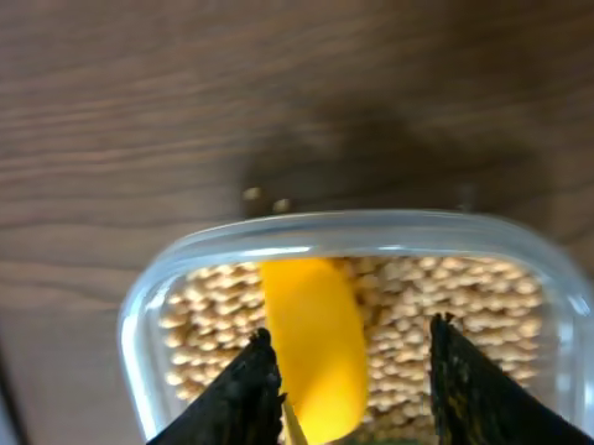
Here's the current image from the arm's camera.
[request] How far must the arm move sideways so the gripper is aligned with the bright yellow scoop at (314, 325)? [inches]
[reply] 0.3 in left
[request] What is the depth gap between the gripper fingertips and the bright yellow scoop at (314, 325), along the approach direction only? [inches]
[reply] 1.1 in
